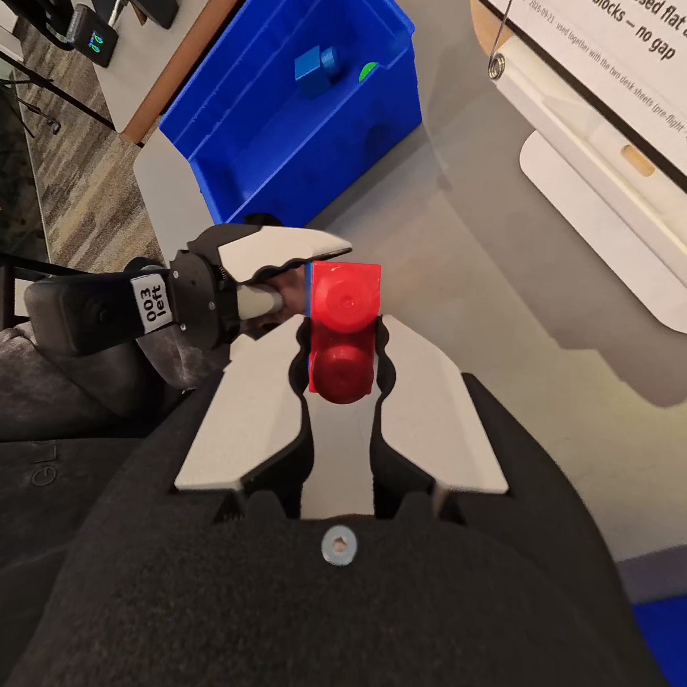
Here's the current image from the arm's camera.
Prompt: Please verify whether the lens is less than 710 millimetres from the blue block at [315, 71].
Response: Yes

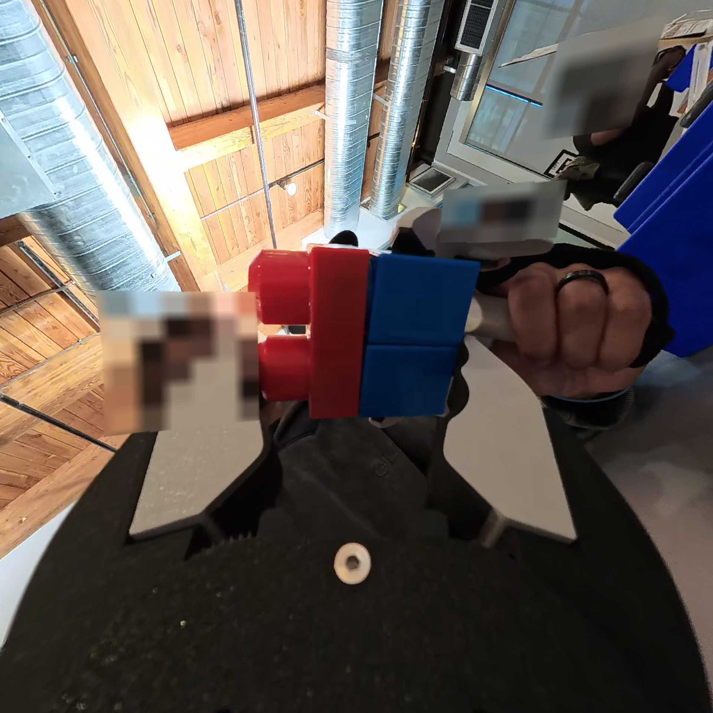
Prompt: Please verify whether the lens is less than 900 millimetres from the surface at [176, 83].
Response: No

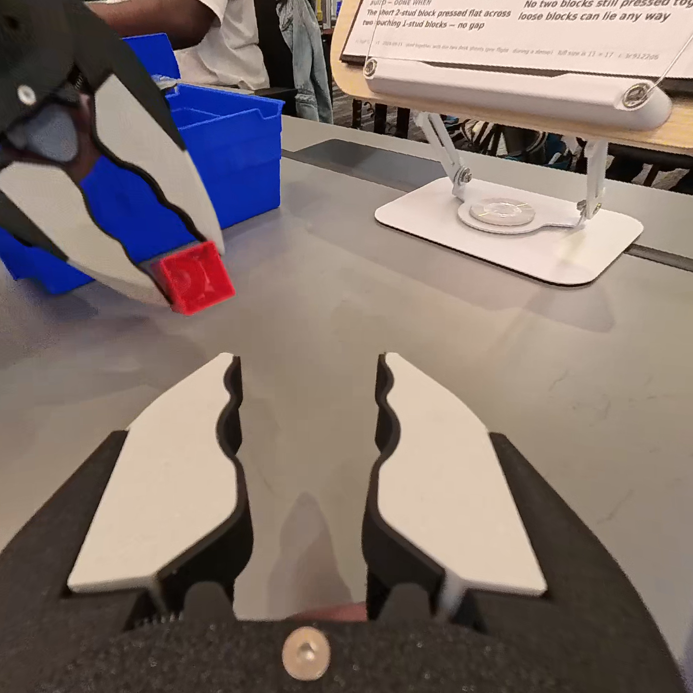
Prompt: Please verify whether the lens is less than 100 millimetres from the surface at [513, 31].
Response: No

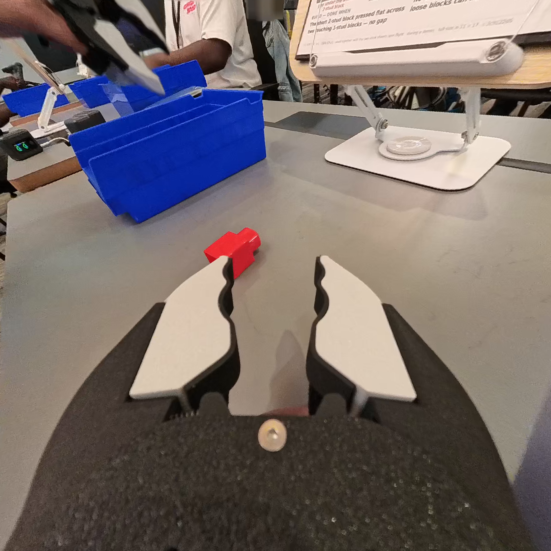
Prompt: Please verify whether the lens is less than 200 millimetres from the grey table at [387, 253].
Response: No

